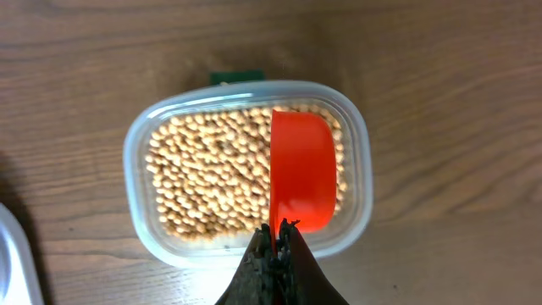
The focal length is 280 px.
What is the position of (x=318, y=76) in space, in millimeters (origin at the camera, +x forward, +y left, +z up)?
(243, -45, 66)

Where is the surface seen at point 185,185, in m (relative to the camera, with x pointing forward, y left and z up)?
(0.200, 0.061, -0.025)

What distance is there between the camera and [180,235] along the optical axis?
0.197 m

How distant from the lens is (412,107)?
0.245 meters

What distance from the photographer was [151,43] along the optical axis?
0.239 meters

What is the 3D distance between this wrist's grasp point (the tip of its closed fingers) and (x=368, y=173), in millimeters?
112

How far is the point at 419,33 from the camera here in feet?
0.787

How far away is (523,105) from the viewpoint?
0.804 feet

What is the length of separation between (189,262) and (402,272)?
20.1cm

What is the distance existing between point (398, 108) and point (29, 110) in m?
0.331

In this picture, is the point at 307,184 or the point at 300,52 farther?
the point at 300,52

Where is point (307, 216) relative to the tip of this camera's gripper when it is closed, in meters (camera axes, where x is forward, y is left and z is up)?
(0.021, -0.017, 0.007)

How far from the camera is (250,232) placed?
0.677 ft

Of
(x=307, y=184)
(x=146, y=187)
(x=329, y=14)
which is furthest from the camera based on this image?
(x=329, y=14)

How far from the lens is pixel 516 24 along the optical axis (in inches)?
9.42

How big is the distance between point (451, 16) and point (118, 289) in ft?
1.297

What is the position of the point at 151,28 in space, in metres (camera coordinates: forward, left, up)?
(0.238, 0.102, 0.107)

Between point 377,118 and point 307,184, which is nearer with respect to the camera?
point 307,184

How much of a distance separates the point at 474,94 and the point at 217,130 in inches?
9.04

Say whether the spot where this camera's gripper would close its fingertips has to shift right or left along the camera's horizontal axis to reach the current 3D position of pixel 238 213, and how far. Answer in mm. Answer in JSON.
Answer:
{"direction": "left", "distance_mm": 22}

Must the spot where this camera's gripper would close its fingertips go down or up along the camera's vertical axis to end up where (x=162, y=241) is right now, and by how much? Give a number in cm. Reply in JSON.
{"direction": "down", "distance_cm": 2.7}

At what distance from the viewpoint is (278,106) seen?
19.2 centimetres

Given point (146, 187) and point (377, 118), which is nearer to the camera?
point (146, 187)

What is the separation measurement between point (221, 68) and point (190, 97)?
7.9 centimetres

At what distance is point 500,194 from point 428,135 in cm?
9.0

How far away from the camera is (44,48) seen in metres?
0.239

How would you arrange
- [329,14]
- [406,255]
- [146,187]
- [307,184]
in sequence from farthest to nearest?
1. [406,255]
2. [329,14]
3. [146,187]
4. [307,184]
